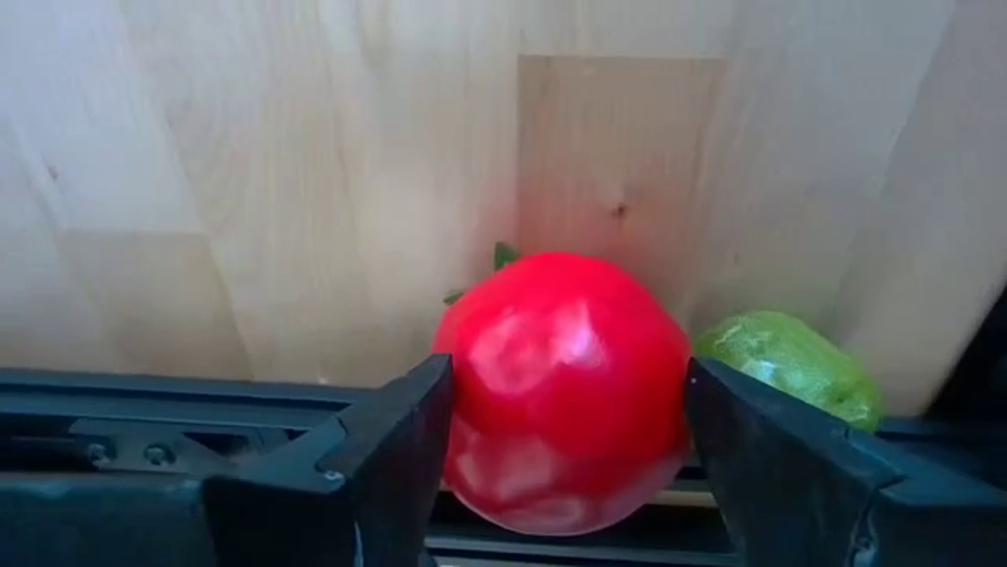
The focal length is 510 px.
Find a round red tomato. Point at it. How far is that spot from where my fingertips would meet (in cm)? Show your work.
Where the fingertips would meet: pixel (555, 378), depth ≈ 11.0 cm
Round red tomato: pixel (562, 391), depth ≈ 10.2 cm
Forward = object depth - fingertip depth = 10.2 - 11.0 = -0.8 cm
Right of the fingertips ≈ 0.1 cm
Down from the fingertips ≈ 0.1 cm
Straight-line distance = √(forward² + right² + down²) = √((-0.8)² + 0.1² + 0.1²) = 0.8 cm
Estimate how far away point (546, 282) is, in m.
0.11
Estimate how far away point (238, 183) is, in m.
0.15
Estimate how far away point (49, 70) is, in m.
0.13
